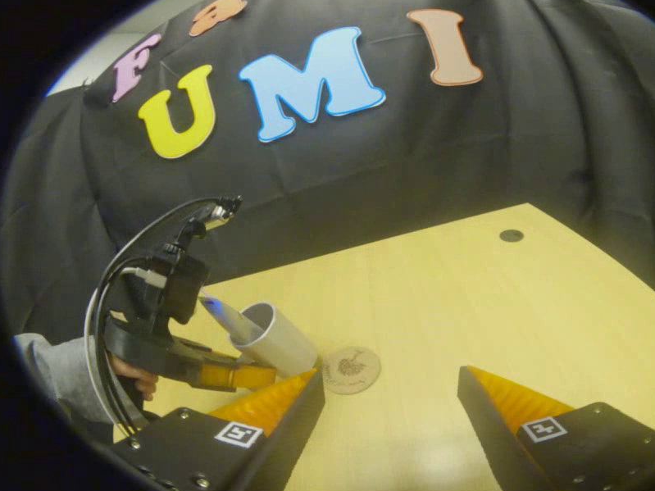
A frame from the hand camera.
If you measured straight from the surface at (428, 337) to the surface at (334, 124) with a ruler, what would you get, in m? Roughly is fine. approx 0.60 m
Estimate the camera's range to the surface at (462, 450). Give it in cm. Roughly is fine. The surface at (462, 450) sits about 16 cm away.
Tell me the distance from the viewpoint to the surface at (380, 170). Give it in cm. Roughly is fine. 66 cm, roughly.
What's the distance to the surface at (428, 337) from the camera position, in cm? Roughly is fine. Roughly 34 cm from the viewpoint.
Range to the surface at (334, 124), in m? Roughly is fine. Its depth is about 0.63 m.
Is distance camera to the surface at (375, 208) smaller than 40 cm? no
